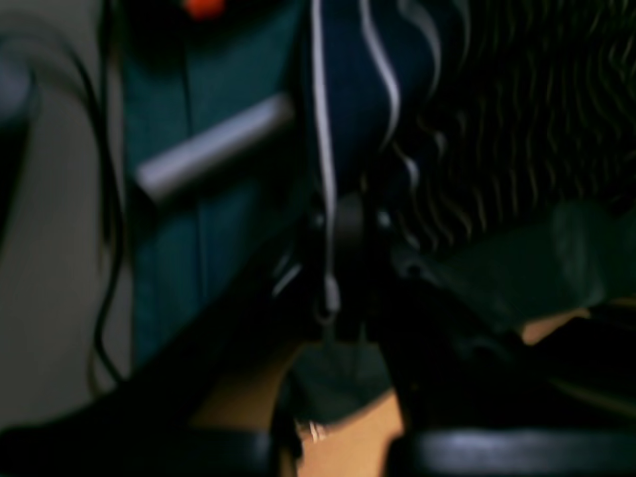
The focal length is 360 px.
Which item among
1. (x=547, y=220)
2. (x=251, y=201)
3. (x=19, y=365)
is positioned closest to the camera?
(x=19, y=365)

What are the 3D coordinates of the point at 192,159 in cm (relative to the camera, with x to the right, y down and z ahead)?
(-6.7, -4.2, 20.0)

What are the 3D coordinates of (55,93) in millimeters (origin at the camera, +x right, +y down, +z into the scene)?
(-123, -68, 177)

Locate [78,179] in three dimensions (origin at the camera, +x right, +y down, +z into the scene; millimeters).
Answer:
(-114, -28, 179)

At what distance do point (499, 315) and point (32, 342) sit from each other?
34.0 cm

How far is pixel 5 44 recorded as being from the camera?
0.17 meters

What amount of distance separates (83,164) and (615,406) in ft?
1.57

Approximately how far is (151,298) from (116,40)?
13.2cm

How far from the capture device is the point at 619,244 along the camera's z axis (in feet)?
1.43

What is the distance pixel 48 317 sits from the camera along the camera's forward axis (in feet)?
0.56

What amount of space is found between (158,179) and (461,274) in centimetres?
23.9

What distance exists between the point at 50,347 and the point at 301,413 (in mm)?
139

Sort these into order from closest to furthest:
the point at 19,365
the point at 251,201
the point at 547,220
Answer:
the point at 19,365 < the point at 251,201 < the point at 547,220

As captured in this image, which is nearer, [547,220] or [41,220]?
[41,220]

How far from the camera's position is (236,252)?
8.28 inches

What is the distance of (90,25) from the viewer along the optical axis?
7.27 inches

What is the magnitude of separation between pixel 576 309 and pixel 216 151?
418 mm

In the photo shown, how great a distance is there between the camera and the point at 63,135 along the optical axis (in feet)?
0.58

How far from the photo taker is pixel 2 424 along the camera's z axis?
0.16 m

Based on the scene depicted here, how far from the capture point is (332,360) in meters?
0.24

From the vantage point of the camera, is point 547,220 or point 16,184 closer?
point 16,184

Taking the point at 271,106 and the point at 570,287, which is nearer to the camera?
the point at 271,106

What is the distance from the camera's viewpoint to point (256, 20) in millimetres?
224
